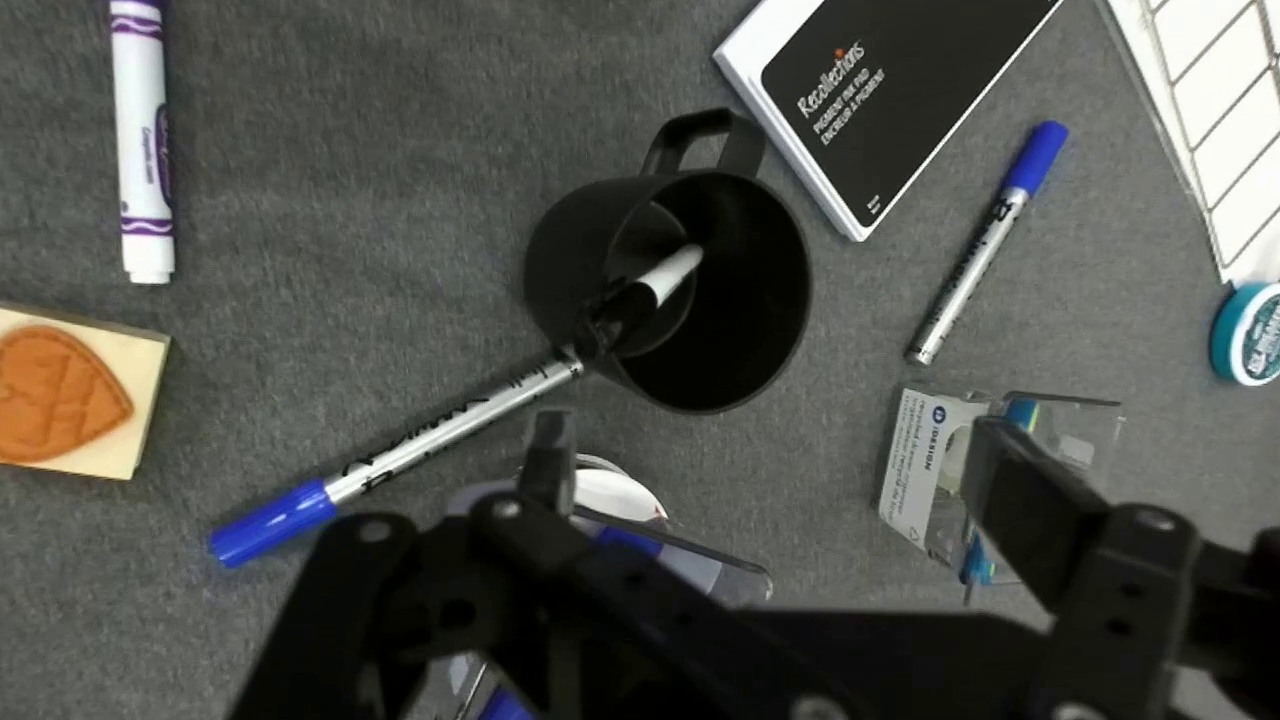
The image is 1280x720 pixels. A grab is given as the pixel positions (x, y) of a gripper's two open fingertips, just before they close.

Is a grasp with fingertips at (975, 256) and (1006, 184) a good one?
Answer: No

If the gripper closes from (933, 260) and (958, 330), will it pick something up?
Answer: No

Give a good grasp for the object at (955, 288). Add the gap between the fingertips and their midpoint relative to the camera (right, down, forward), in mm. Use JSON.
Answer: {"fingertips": [[967, 192], [987, 295]], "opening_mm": 64, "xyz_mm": [195, -68, 424]}

